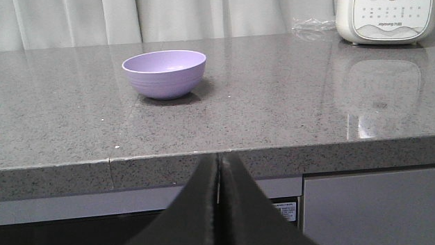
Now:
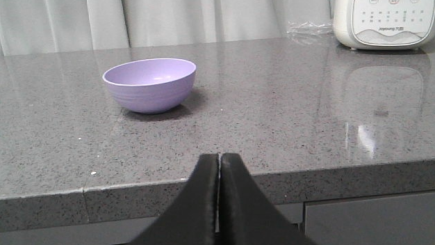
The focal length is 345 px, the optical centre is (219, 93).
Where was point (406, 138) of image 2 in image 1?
[396, 120]
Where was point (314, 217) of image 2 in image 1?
[312, 190]
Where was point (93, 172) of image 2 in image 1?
[117, 146]
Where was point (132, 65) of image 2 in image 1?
[147, 56]
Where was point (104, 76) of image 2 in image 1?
[123, 65]
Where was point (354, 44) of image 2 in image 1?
[355, 39]
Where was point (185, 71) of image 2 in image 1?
[196, 61]
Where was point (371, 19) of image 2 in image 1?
[371, 15]
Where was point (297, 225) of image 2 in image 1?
[297, 198]
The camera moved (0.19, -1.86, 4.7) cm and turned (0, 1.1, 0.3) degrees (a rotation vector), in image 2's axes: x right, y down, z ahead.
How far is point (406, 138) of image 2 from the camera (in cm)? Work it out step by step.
In image 1: (396, 120)
Lens distortion: small
Corrected for the turn = (396, 120) rotated by (0, -1.1, -0.3) degrees = (388, 119)
Parallax in y = 119 - 138 = -19 px
Pixels from centre = 119 - 93 = 26 px
Depth = (focal length * move down - pixels from centre * move ahead) / parallax = (345 * (-1.86) - 26 * 4.7) / (-19) = (-641.7 - 122.2) / (-19) = -763.9 / (-19) = 40.2 cm
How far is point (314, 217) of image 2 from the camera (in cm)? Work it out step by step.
In image 1: (312, 190)
Lens distortion: small
Corrected for the turn = (312, 190) rotated by (0, -1.1, -0.3) degrees = (305, 189)
Parallax in y = 189 - 217 = -28 px
Pixels from centre = 189 - 93 = 96 px
Depth = (focal length * move down - pixels from centre * move ahead) / parallax = (345 * (-1.86) - 96 * 4.7) / (-28) = (-641.7 - 451.2) / (-28) = -1092.9 / (-28) = 39.0 cm
